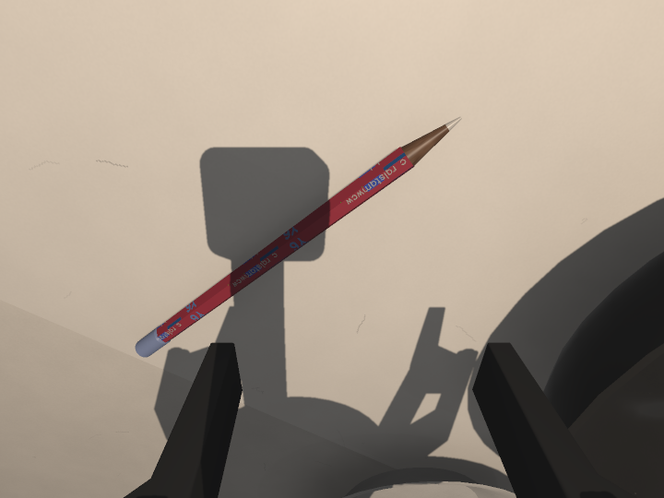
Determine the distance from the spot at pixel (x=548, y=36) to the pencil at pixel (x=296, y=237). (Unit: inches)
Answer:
They're about 3.4 in apart.
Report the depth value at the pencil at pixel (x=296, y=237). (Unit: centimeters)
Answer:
About 11.6 cm from the camera.
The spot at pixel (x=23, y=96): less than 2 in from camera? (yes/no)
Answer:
no
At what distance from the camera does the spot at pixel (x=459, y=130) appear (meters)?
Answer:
The spot at pixel (x=459, y=130) sits about 0.104 m away.
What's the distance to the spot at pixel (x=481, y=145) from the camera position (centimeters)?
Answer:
10.7 cm, roughly.
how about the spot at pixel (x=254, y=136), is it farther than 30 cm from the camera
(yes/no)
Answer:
no
